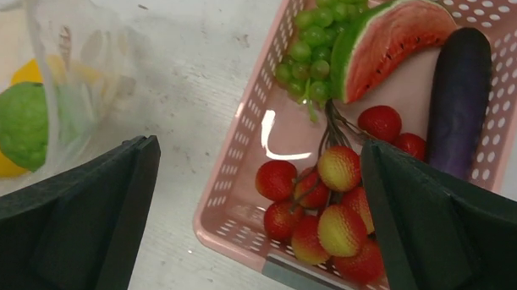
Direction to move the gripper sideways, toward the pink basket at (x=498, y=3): right.
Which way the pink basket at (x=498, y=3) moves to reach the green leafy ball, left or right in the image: left.
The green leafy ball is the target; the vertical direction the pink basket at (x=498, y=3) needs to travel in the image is down.
